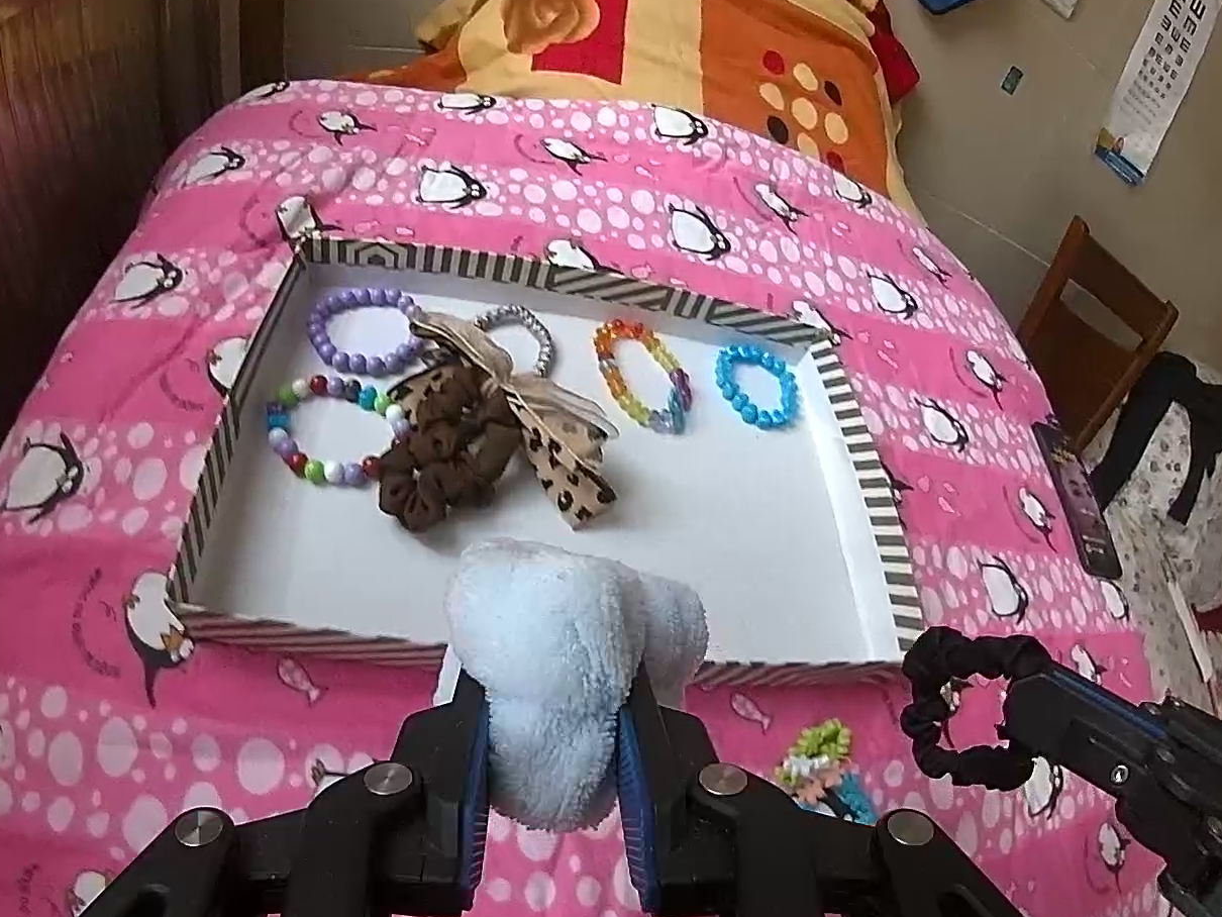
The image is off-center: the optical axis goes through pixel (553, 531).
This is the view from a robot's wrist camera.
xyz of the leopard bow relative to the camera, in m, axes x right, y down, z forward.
(0.007, -0.039, 0.271)
